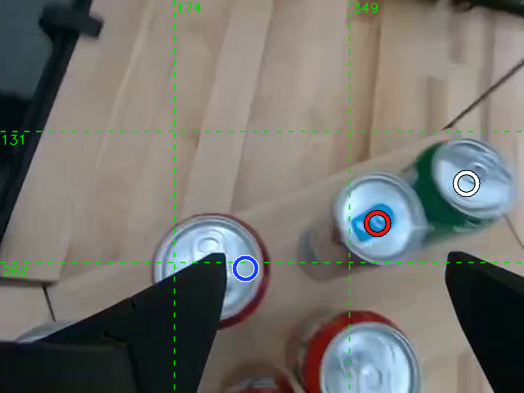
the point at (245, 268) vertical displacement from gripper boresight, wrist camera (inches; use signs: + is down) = 1.6
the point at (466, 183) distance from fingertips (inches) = 5.7
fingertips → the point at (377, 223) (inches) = 3.5
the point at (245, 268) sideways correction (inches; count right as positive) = -1.7
